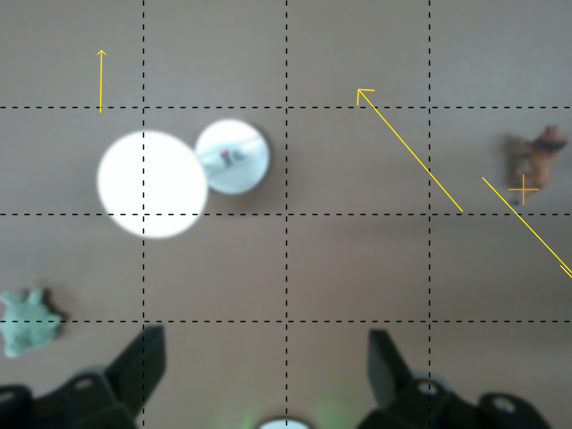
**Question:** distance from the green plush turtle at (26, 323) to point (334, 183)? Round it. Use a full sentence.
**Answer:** As the crow flies, the green plush turtle at (26, 323) to point (334, 183) is 0.61 m.

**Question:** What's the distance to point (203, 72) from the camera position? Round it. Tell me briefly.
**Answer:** The camera's distance to point (203, 72) comes out to 0.56 m.

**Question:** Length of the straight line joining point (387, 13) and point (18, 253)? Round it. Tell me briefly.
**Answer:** Point (387, 13) and point (18, 253) are 0.77 m apart.

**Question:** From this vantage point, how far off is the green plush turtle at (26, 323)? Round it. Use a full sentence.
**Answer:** In camera coordinates, the green plush turtle at (26, 323) has a depth of 0.63 m.

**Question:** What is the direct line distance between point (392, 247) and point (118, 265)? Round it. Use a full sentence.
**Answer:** A string stretched from point (392, 247) to point (118, 265) would measure 0.50 m.

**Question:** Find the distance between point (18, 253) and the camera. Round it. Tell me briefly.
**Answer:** The depth of point (18, 253) is 0.64 m.

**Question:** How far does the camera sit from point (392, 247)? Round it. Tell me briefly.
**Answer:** Point (392, 247) sits 0.61 m from the camera.

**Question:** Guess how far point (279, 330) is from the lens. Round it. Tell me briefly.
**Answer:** Along the camera's viewing axis, point (279, 330) is 0.66 m out.

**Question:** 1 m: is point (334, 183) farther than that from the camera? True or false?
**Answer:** False

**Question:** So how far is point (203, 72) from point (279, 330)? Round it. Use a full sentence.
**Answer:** The vector from point (203, 72) to point (279, 330) has a length of 0.47 m.

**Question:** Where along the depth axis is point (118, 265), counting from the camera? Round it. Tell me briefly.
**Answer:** From the lens, point (118, 265) is about 0.64 m away.

